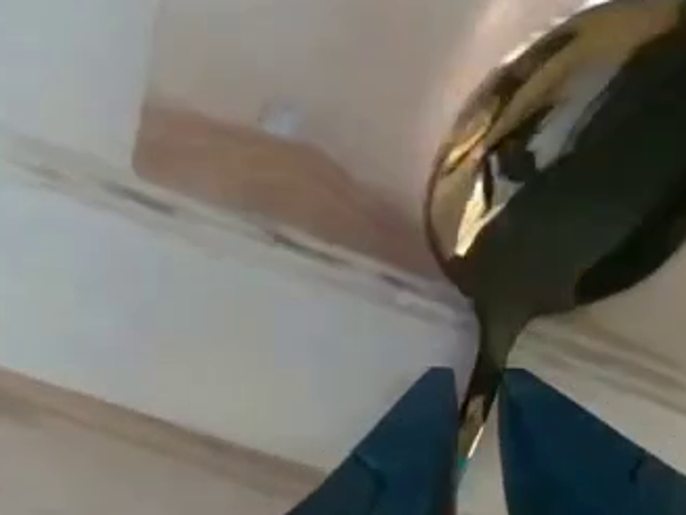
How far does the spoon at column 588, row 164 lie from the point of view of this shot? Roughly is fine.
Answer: 85 mm.
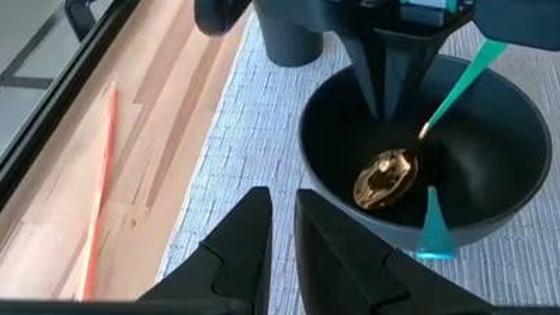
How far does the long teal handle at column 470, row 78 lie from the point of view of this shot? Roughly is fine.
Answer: 332 mm.
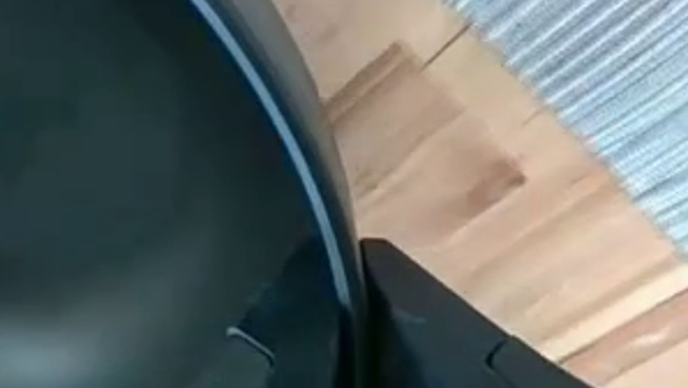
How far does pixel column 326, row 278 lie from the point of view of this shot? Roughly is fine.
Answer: 90 mm.
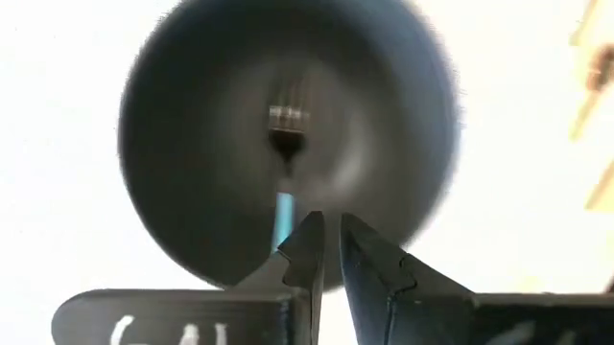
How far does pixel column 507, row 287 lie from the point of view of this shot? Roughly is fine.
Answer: 303 mm.
